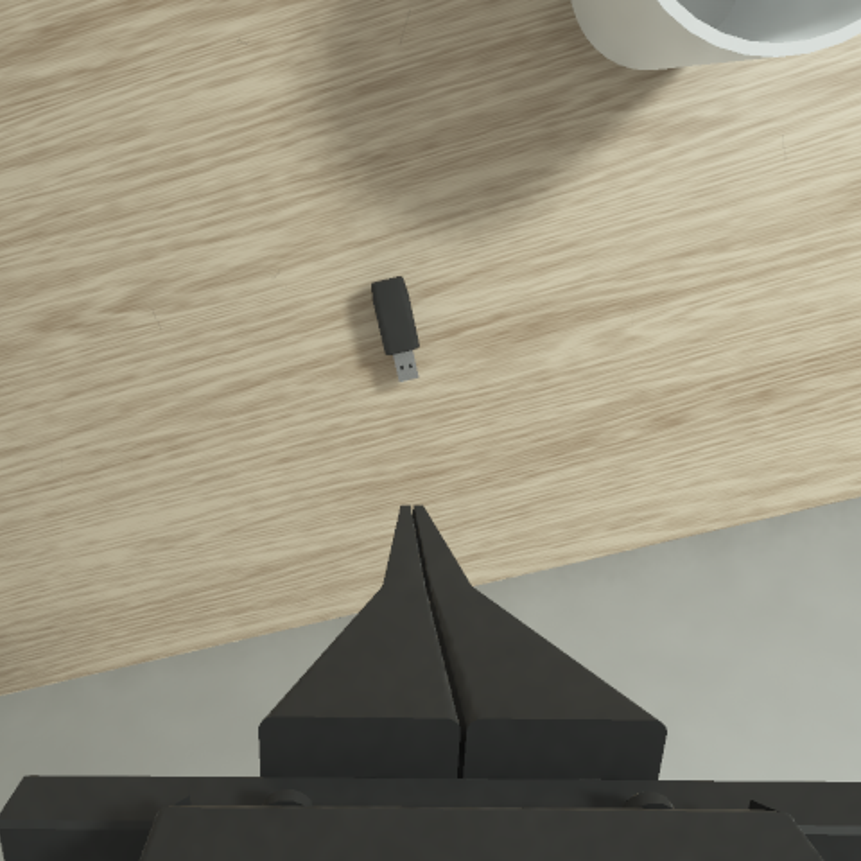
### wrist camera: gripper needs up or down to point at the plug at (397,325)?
Up.

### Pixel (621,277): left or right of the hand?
Right.

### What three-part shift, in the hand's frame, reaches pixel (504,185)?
Right 0.042 m, then up 0.085 m, then forward 0.122 m.

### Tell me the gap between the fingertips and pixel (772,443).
0.207 m.

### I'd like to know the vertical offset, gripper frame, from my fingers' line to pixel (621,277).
Up 0.051 m.

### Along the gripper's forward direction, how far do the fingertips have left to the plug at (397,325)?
0.111 m.

